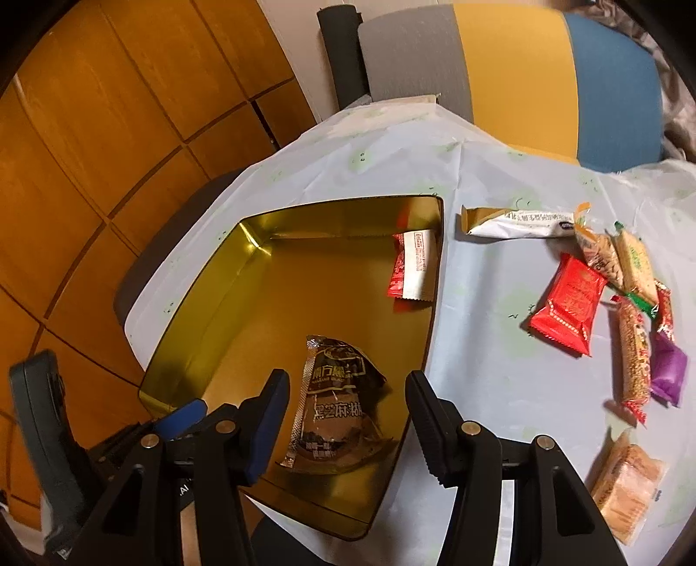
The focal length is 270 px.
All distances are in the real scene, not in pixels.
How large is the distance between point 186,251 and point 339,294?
0.40m

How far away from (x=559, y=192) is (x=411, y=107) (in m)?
0.51

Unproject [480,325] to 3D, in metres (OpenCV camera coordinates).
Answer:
(0.110, 0.017, 0.197)

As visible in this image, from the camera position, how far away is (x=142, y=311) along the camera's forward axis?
0.42 m

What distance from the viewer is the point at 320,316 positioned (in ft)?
0.85

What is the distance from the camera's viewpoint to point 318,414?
17.1 centimetres

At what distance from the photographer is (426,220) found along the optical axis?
9.71 inches

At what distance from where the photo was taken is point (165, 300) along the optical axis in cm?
40.2

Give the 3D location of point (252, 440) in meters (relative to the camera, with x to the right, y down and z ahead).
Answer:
(-0.028, 0.041, 0.070)

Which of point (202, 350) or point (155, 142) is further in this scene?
point (155, 142)

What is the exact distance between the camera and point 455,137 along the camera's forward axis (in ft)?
1.23

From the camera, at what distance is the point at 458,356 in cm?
19.0

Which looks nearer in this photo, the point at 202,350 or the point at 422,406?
the point at 422,406

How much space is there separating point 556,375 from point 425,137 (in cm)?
42.3

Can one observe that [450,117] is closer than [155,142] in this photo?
Yes

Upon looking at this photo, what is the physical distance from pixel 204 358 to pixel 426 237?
0.28 meters

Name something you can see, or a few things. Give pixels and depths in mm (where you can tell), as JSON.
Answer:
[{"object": "purple packet", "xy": [668, 370]}, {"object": "gold tin box", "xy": [244, 296], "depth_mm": 319}, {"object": "red packet", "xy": [570, 305], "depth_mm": 161}, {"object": "clear-wrapped cake", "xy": [627, 483]}, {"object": "red-and-white packet", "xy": [413, 266], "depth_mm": 227}, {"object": "long nut bar", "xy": [633, 357]}]

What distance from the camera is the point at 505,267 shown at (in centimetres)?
21.6
